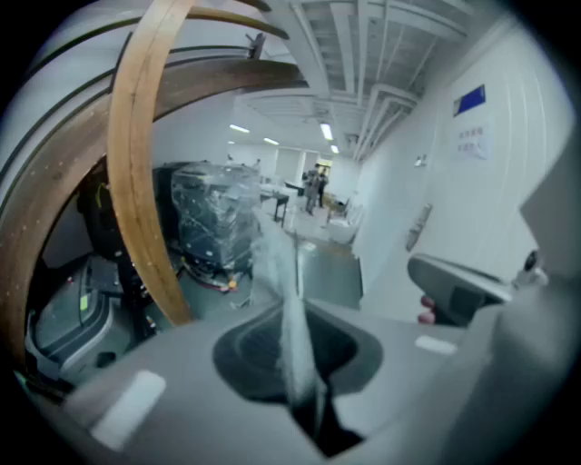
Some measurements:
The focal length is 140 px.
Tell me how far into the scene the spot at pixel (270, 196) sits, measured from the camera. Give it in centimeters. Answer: 253.5cm
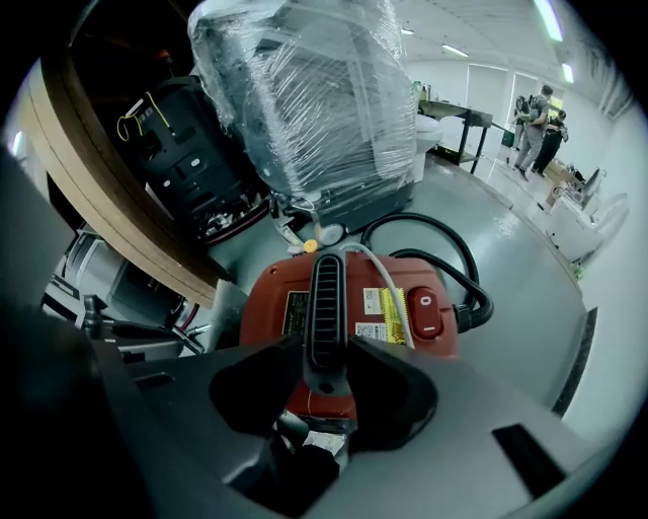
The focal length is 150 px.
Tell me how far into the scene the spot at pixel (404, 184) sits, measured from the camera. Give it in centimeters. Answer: 65.0cm
